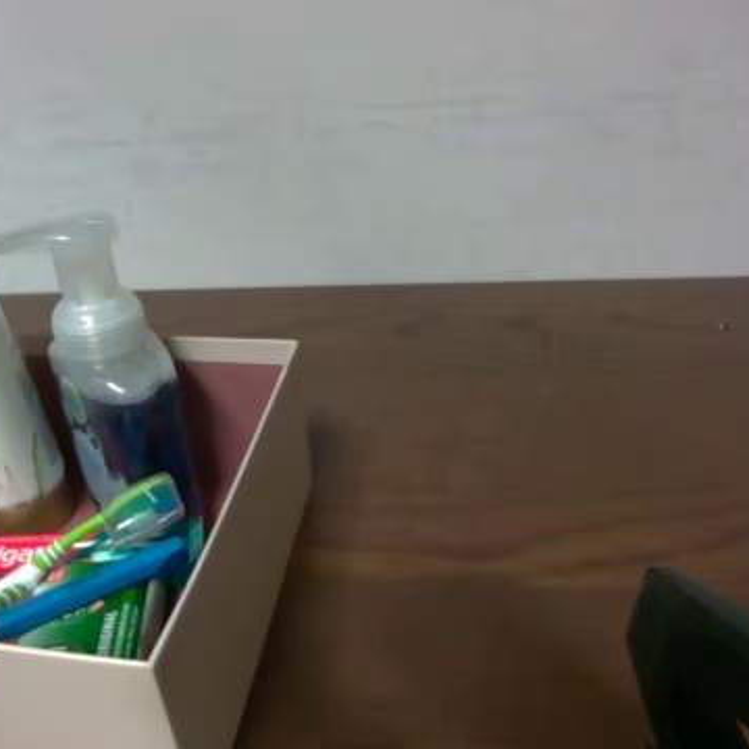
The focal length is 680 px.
**Question:** What's the forward offset of the toothbrush seen at (x=144, y=510) from the fingertips along the tool axis?
A. 0.465 m B. 0.287 m C. 0.177 m
**Answer:** C

**Question:** Does aligning the hand with the toothbrush seen at (x=144, y=510) involve moving right?
A. No B. Yes
**Answer:** A

